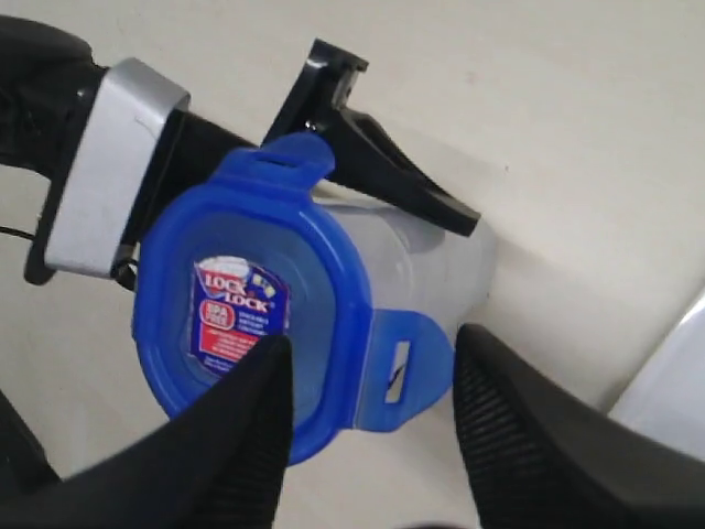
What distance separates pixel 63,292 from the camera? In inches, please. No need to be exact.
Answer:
17 in from the camera.
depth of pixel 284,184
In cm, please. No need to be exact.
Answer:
Somewhere near 16 cm.
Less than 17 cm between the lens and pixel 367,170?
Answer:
no
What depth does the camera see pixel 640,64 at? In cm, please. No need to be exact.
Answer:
Roughly 28 cm.
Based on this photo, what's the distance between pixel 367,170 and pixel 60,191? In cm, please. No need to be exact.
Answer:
Around 11 cm, point to point.
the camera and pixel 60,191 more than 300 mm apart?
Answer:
no
